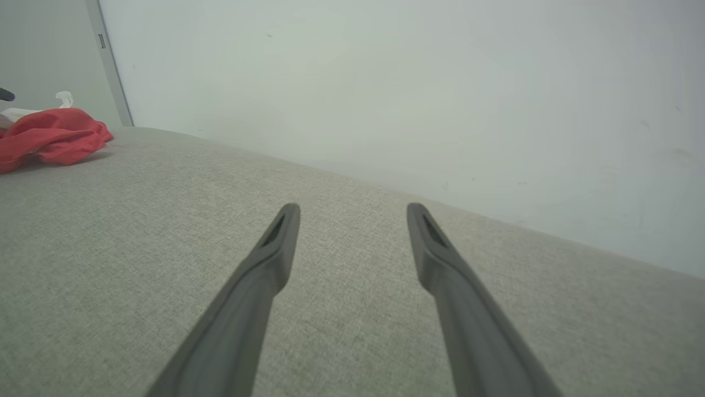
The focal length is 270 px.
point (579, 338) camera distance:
6 in
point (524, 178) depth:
16 in
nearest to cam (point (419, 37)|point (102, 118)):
Point (419, 37)
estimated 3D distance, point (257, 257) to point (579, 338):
7 in
